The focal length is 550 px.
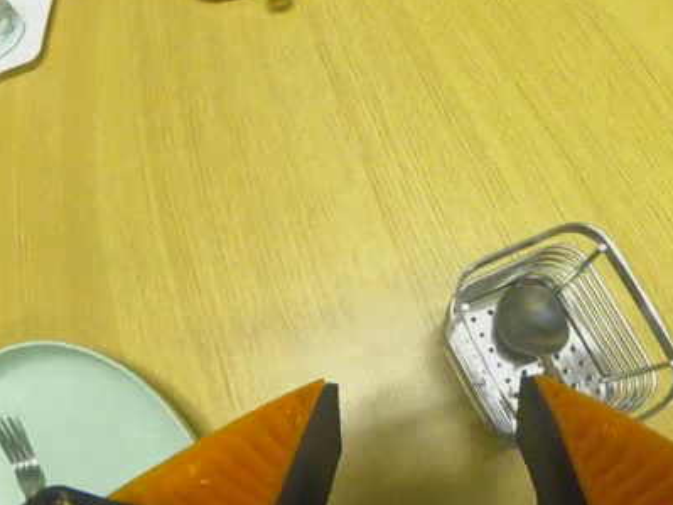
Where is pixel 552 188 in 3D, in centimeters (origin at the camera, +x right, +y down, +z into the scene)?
(13.4, -4.4, 32.5)

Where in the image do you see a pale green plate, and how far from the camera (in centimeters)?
(96, 407), 30.2 centimeters

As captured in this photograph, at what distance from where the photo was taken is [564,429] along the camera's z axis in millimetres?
114

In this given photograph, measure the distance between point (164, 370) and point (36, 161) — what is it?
0.733ft

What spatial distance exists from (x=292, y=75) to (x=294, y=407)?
331mm

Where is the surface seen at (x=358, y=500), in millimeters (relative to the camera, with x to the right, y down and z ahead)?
(6, 155, 273)

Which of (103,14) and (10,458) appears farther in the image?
(103,14)

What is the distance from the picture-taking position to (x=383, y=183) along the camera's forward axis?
0.350 meters

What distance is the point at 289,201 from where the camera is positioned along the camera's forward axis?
1.172 feet

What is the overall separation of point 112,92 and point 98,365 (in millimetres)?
257

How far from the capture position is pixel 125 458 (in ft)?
0.955

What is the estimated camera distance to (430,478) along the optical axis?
272mm

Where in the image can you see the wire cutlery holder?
[645, 328]

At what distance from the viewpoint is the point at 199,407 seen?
0.309m

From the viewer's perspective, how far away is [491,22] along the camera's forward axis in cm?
39.5

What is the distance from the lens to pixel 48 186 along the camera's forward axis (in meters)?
0.385

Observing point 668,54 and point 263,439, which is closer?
point 263,439

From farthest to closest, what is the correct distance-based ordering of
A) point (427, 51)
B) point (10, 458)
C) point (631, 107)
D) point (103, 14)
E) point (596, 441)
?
point (103, 14) → point (427, 51) → point (631, 107) → point (10, 458) → point (596, 441)

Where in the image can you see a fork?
[17,455]

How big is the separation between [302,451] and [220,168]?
291 millimetres

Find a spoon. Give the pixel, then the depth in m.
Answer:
[532,320], 0.252 m
